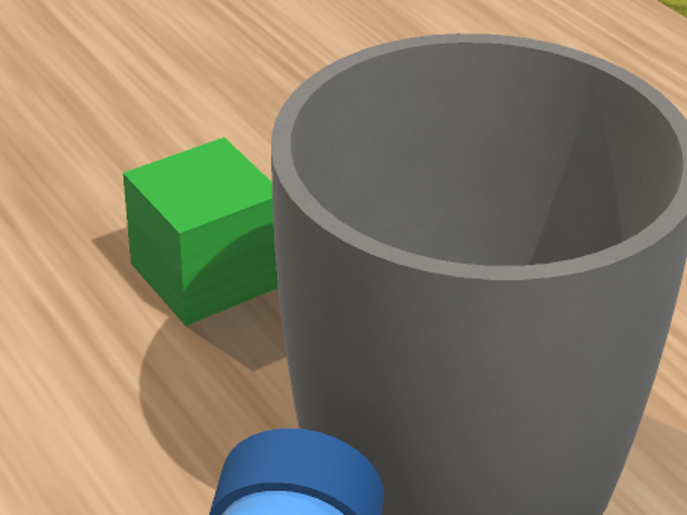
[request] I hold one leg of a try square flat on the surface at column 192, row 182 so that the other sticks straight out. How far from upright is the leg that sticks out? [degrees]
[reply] 0
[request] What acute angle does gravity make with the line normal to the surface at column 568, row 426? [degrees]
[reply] 86
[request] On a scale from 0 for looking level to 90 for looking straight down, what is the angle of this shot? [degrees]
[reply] 39
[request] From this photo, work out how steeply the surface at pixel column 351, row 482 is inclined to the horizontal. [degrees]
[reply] 42
